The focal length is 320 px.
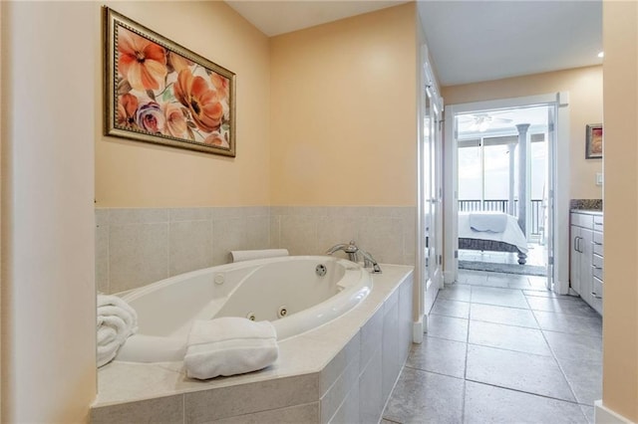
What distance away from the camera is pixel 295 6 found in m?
2.21

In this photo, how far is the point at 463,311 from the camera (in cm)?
267

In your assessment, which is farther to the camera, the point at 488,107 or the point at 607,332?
the point at 488,107

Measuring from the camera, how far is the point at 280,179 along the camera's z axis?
8.52ft

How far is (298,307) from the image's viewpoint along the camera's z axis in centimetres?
208

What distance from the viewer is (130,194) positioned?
1.58 metres

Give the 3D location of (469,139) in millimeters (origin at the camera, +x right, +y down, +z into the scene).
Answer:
(3401, -1639, 7156)

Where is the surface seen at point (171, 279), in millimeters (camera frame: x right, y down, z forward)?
(-769, 352, 1650)

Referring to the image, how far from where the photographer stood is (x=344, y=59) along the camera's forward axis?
7.64 feet

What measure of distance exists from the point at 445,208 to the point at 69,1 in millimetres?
3604

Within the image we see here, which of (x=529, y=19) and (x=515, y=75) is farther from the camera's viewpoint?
(x=515, y=75)

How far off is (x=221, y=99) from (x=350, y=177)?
1039 mm

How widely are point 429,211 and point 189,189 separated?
195cm

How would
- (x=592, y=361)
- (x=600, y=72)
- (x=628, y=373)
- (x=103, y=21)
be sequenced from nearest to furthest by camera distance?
1. (x=628, y=373)
2. (x=103, y=21)
3. (x=592, y=361)
4. (x=600, y=72)

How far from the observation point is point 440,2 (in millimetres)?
2148

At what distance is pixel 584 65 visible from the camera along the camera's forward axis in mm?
3115

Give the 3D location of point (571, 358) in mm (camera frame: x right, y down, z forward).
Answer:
(1487, 865, 1857)

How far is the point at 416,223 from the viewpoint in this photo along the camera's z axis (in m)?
2.13

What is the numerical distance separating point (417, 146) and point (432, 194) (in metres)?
0.87

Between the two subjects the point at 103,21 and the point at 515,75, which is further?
the point at 515,75

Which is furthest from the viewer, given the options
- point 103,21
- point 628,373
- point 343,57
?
point 343,57

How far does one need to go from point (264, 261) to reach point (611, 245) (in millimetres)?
1734

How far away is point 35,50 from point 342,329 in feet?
3.46
